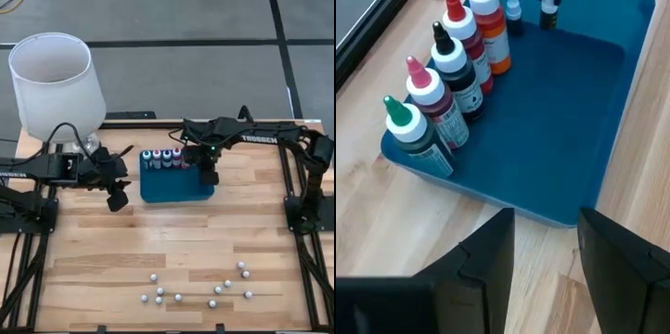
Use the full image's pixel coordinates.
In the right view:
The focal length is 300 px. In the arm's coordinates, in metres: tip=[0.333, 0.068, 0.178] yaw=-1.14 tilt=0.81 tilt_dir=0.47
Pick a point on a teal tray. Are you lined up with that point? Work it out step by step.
Teal tray: pixel (546, 130)
Where the gripper would land if lowered straight down: (540, 280)
Error right in the image ~ 0.010 m
Error up in the image ~ 0.152 m
Image right, in the arm's axes = (cos(yaw), sin(yaw)) = (cos(-1.14), sin(-1.14)) = (0.418, -0.909)
Image up, in the arm's axes = (-sin(yaw), cos(yaw)) = (0.909, 0.418)
Move = error right * image right + error up * image up = 0.010 * (0.418, -0.909) + 0.152 * (0.909, 0.418) = (0.142, 0.054) m
Target = tip + move = (0.333, 0.068) + (0.142, 0.054) = (0.475, 0.122) m
Length of the move = sqrt(0.142**2 + 0.054**2) = 0.152 m
Lined up (within 0.02 m)? 0.152 >= 0.02, so no
